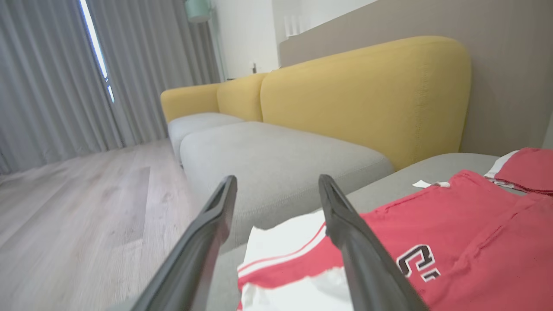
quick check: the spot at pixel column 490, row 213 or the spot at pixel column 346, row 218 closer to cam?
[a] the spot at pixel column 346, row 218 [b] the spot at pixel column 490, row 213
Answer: a
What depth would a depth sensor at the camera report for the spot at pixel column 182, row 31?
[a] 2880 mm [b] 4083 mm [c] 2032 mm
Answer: a
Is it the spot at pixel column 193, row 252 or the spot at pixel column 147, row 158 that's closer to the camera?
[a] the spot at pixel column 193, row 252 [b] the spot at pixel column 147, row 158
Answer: a
